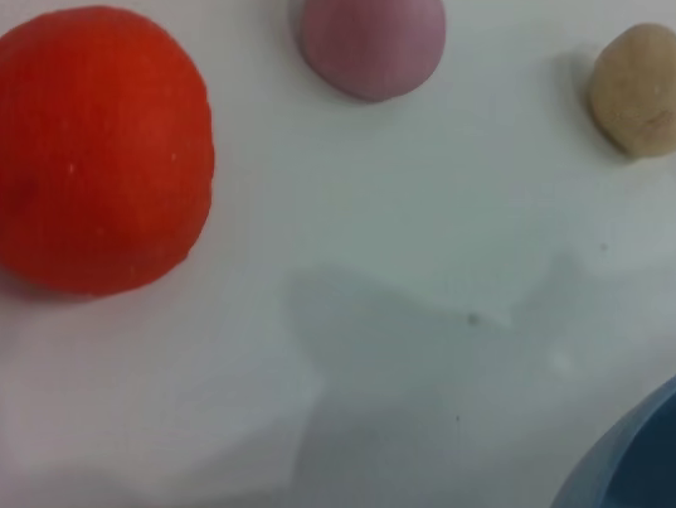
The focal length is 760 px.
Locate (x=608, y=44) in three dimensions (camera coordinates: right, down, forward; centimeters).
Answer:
(13.8, -10.7, 39.3)

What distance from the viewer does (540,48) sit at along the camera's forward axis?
0.399 meters

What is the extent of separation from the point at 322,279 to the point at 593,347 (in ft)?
0.427

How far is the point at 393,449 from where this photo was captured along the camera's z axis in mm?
269

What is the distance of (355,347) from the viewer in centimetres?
27.8

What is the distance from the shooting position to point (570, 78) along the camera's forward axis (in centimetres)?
40.1

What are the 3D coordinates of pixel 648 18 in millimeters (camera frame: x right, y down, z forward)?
(186, -141, 460)

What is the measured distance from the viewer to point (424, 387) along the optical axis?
285mm

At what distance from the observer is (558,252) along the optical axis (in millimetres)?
346

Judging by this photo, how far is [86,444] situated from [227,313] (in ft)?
0.201

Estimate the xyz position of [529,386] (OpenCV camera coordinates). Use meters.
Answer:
(0.077, 0.053, 0.309)

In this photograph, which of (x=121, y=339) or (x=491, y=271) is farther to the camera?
(x=491, y=271)

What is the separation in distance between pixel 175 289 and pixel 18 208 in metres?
0.063

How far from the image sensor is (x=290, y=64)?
0.316 meters

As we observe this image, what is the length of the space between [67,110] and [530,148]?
232 mm

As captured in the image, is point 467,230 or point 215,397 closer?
point 215,397

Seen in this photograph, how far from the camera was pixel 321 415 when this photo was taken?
0.858ft

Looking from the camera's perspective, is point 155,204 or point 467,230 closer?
point 155,204

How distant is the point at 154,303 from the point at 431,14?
0.504 ft

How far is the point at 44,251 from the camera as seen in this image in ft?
0.689
